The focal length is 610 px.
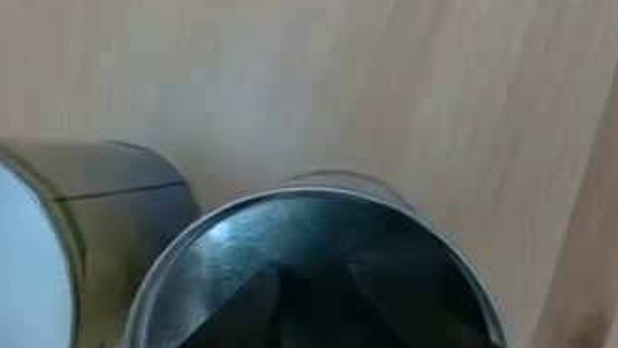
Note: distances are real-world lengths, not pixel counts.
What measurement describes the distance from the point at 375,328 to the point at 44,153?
0.085 metres

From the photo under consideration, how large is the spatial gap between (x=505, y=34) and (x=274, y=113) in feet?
0.250

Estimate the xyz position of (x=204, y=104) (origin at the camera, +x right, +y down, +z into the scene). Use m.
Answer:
(-0.035, -0.023, 0.203)

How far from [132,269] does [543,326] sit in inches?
6.79

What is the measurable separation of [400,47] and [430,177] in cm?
4.2

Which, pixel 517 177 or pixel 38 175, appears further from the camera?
pixel 517 177

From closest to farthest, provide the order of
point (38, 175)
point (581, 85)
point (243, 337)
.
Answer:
point (243, 337) → point (38, 175) → point (581, 85)

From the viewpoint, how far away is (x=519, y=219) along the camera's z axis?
196mm

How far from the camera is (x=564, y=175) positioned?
0.640 ft

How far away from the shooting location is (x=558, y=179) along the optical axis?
0.195m

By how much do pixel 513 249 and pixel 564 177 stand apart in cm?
2.7

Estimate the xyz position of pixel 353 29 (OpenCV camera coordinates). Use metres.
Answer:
(0.014, -0.046, 0.199)

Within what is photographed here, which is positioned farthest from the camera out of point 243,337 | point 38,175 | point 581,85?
point 581,85

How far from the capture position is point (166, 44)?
204mm

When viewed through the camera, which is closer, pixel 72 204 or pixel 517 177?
pixel 72 204

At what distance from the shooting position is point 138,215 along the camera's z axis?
148mm

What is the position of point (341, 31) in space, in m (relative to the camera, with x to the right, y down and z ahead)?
(0.010, -0.046, 0.199)

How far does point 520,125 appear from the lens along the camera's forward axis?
7.71 inches

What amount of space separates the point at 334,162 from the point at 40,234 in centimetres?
11.1

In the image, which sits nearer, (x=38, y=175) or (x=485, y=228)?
(x=38, y=175)

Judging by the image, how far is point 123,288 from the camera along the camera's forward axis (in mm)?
129

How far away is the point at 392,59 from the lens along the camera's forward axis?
0.198 m

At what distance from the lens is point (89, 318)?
112 mm
